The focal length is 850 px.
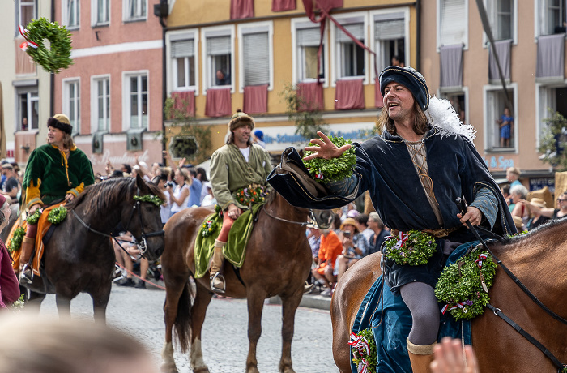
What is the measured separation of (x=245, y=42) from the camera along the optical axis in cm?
2975

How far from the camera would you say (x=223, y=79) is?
100ft

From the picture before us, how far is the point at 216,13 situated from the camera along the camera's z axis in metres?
30.1

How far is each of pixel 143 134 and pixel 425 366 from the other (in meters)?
28.4

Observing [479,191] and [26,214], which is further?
[26,214]

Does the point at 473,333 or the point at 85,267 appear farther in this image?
the point at 85,267

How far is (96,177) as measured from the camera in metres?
18.1

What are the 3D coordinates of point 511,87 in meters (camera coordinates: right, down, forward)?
(6.70, -2.89, 24.98)

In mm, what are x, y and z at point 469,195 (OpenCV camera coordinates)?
(1019, 47, 4664)

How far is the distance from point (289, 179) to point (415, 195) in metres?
0.71

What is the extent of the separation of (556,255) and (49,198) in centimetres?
640

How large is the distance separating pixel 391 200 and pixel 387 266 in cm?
37

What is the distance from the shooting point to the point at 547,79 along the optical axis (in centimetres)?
2395

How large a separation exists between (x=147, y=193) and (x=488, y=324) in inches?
206

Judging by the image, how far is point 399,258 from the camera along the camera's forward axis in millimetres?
4426

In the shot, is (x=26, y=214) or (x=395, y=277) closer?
(x=395, y=277)

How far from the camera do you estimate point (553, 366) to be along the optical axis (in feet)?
13.0

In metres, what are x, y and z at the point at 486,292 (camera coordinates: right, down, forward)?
(0.99, 0.51, 4.14)

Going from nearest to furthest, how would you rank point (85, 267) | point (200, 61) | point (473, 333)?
point (473, 333), point (85, 267), point (200, 61)

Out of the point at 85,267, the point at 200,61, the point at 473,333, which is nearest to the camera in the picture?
the point at 473,333

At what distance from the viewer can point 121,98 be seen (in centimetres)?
3250

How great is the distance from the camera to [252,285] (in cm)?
833

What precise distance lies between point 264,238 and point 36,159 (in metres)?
2.59
